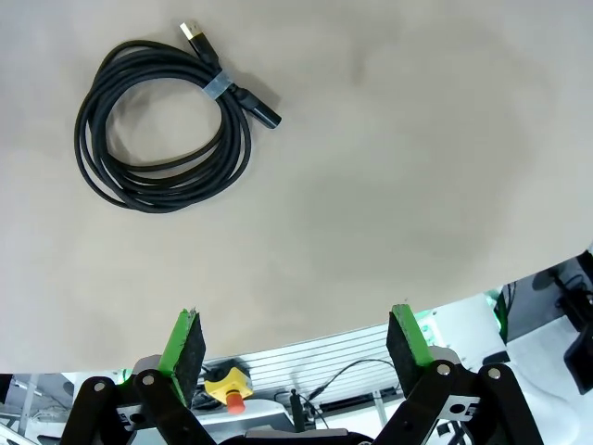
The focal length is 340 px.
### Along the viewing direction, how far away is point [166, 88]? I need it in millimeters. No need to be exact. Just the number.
209

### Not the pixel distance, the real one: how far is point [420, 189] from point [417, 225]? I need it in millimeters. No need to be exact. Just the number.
43

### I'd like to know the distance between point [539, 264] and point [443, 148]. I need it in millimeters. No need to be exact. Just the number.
301

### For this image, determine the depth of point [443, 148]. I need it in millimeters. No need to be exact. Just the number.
270

